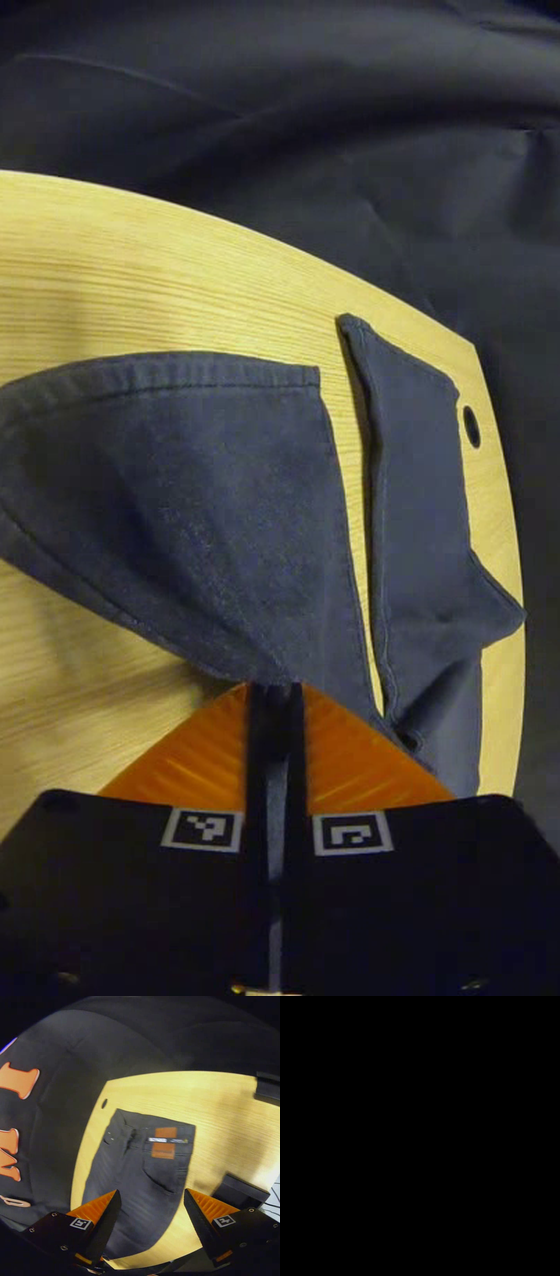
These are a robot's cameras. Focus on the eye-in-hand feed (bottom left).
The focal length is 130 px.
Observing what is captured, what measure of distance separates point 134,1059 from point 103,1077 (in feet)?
0.693

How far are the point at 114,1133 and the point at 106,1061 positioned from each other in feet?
1.705

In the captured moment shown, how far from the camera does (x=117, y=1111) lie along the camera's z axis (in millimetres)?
407

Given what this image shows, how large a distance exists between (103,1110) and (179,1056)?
1.745ft

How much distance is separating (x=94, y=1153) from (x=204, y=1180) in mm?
428

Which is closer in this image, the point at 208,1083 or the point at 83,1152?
the point at 208,1083

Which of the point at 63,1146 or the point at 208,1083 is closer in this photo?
the point at 208,1083

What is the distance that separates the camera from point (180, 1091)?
23.4 cm

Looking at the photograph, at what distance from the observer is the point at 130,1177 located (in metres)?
0.251

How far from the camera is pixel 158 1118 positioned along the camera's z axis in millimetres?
246

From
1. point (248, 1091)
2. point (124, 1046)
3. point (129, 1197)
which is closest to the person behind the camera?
point (248, 1091)

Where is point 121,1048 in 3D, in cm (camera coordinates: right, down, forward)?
(-11.1, -54.0, 51.0)

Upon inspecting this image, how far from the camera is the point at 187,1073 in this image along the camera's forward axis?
0.760 feet

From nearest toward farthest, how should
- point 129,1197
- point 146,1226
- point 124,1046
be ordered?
point 146,1226 < point 129,1197 < point 124,1046

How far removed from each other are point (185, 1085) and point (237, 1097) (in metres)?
0.117

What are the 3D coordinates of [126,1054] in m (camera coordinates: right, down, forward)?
(-0.085, -0.508, 0.539)

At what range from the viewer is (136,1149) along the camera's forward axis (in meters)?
0.253

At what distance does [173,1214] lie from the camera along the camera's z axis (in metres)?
0.157

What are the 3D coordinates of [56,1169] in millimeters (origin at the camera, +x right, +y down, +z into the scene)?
(-500, 222, 591)

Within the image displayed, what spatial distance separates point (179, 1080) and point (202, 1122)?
0.447ft

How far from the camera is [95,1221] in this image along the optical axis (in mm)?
70

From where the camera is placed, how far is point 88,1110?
0.635 m

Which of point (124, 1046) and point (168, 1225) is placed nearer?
point (168, 1225)
